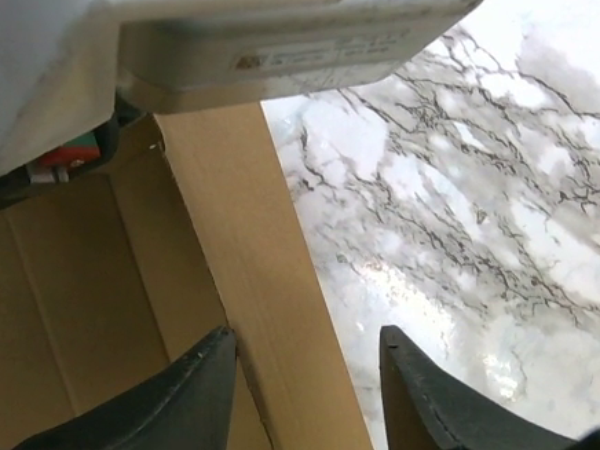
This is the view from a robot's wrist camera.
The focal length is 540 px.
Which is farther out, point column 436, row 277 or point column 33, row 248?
point column 436, row 277
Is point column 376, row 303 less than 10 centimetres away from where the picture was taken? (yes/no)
no
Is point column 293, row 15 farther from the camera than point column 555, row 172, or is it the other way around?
point column 555, row 172
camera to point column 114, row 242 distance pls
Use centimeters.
22.9 centimetres
